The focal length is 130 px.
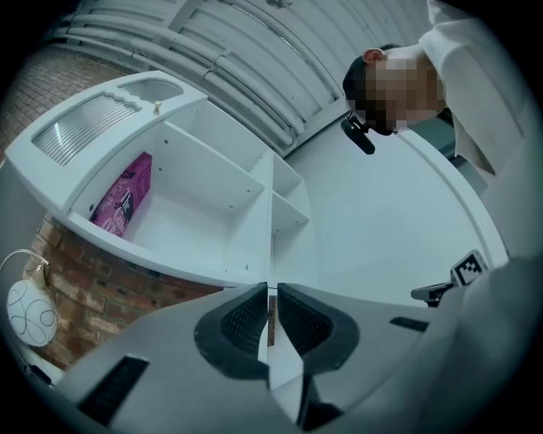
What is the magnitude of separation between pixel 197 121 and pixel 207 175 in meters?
0.370

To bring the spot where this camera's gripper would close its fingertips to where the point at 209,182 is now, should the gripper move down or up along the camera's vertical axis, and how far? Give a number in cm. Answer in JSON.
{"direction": "up", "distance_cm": 18.3}

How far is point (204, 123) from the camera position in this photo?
1.663ft

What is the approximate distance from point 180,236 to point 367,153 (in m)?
0.708

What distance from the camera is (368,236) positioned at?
1.806 ft

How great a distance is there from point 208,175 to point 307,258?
1.704 ft

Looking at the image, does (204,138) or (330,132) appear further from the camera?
(330,132)

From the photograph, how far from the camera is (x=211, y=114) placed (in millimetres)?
478

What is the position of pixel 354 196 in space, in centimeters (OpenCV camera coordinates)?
(50.8, -13.3, 70.3)

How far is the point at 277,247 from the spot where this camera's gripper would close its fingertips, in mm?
604

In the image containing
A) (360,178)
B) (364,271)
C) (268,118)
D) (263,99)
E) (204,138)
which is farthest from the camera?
(268,118)

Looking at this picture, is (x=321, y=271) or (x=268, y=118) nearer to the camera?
(x=321, y=271)

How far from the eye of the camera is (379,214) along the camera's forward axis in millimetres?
545

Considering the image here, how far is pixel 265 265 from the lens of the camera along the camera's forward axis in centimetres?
31.1

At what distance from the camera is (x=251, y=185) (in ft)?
1.473

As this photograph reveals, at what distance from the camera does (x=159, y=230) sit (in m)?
0.357

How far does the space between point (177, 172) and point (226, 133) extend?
1.107 ft

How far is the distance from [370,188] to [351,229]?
10.77 inches

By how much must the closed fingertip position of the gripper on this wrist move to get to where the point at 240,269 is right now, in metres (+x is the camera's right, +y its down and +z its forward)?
(-0.102, 0.103, 0.258)

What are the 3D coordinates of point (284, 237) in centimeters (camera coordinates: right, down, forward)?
(7.2, 11.1, 69.6)

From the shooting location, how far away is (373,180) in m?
0.632

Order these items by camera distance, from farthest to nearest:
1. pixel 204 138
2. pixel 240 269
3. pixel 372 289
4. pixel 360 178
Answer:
pixel 360 178 → pixel 204 138 → pixel 372 289 → pixel 240 269

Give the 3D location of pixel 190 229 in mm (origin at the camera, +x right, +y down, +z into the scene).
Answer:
(-310, 44, 441)

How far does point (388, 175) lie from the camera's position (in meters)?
0.567

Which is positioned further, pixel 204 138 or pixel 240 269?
pixel 204 138

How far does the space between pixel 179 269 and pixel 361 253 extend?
0.706 m

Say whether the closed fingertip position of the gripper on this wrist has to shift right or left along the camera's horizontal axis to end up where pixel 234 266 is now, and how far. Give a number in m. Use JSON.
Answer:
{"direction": "left", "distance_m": 0.130}
